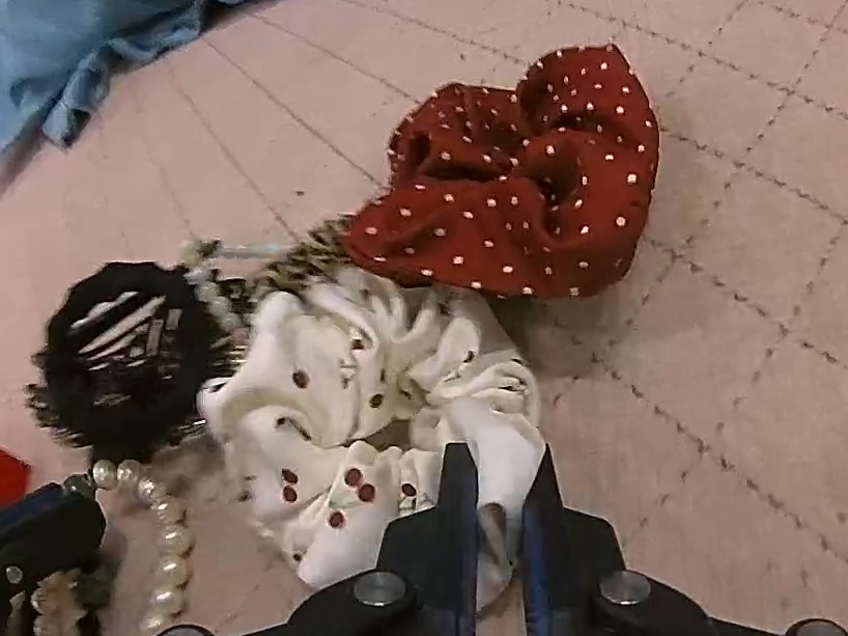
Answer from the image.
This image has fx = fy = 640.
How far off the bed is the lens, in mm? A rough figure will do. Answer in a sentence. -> It's 132 millimeters up.
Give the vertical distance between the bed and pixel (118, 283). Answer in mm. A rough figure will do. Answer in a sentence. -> It's 47 millimeters up.
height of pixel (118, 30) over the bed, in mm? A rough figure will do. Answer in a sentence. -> Its height is 29 millimeters.
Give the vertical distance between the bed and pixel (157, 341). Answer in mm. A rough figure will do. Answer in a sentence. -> Its height is 35 millimeters.
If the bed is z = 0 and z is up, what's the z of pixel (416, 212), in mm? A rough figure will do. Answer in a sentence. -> Its height is 39 millimeters.
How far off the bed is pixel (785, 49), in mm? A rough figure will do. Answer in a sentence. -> It's 0 millimeters up.
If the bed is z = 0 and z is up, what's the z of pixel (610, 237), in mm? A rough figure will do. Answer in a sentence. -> Its height is 34 millimeters.
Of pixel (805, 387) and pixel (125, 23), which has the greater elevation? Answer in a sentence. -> Pixel (125, 23) is higher.
